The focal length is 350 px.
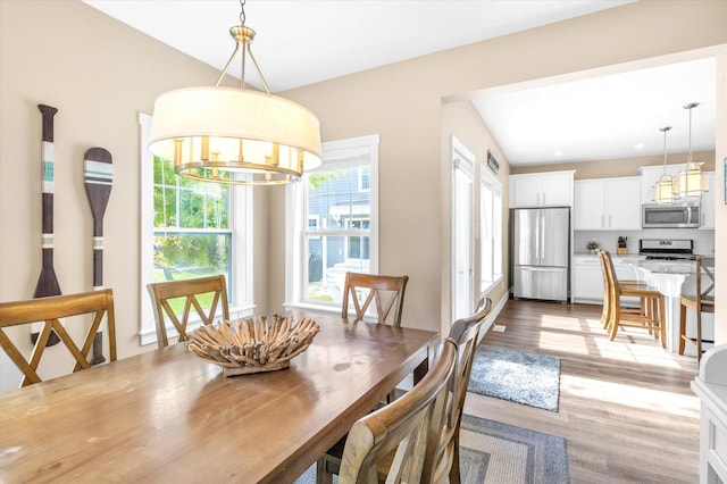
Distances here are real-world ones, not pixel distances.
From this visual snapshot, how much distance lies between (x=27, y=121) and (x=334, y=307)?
7.67 ft

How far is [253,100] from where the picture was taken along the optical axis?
3.93 ft

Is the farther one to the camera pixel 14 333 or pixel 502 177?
pixel 502 177

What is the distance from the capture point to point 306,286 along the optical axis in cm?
332

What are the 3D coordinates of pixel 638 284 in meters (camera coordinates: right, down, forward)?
(3.63, 0.56, 4.59)

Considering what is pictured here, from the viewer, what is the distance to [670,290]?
12.3 feet

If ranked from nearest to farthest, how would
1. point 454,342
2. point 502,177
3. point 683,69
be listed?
point 454,342 < point 683,69 < point 502,177

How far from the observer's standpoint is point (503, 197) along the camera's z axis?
6277 mm

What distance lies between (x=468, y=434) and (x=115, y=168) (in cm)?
282

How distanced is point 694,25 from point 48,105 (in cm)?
357

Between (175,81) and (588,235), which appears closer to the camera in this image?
(175,81)

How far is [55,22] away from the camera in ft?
6.29

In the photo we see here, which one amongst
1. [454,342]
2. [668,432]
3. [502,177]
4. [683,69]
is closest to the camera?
[454,342]

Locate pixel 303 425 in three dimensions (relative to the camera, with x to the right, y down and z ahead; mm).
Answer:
(-164, 504, 958)

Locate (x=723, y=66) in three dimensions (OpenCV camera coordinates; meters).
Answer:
(2.00, -0.98, 1.94)

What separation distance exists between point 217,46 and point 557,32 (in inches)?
91.2

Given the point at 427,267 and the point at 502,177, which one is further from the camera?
the point at 502,177

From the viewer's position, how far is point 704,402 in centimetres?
114

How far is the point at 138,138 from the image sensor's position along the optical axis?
2336mm

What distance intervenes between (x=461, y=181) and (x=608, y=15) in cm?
163

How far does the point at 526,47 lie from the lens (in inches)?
91.0

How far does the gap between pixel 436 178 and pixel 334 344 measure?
4.96 feet

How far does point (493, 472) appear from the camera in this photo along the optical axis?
1885 millimetres
